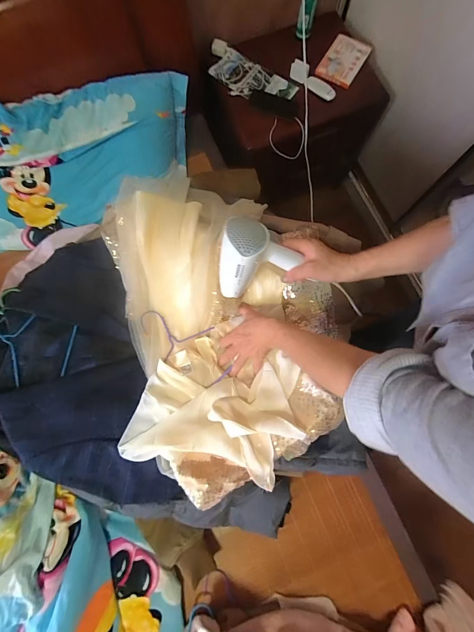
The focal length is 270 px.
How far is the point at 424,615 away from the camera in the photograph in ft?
1.998

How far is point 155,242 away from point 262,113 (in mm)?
691

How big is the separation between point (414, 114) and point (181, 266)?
1.061 meters

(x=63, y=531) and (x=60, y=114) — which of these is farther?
(x=60, y=114)

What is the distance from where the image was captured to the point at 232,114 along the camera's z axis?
0.890 metres

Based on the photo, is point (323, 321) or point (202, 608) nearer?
point (323, 321)

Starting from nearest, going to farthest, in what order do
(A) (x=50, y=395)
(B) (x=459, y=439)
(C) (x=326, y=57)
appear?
(B) (x=459, y=439), (A) (x=50, y=395), (C) (x=326, y=57)

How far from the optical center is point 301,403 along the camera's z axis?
506 millimetres

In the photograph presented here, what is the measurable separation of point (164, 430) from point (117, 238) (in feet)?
1.285

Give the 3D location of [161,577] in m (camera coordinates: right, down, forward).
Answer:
(-0.170, 0.583, 0.612)

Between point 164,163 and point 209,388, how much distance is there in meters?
0.686

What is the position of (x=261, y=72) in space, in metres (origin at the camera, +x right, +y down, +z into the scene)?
(0.082, -0.828, 0.931)

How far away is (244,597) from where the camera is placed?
0.643 m

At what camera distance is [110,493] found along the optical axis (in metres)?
0.539

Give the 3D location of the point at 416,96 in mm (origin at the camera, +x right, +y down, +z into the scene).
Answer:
(611, -749, 935)

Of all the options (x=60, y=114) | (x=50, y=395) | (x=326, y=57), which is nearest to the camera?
(x=50, y=395)

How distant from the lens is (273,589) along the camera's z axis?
2.080 feet

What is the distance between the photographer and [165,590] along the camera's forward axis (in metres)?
0.601

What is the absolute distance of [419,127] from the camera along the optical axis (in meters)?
1.002

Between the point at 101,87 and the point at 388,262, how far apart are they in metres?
0.846

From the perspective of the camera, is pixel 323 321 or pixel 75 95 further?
pixel 75 95

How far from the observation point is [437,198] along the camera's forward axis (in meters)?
1.070

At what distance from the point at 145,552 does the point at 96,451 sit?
30.4 cm
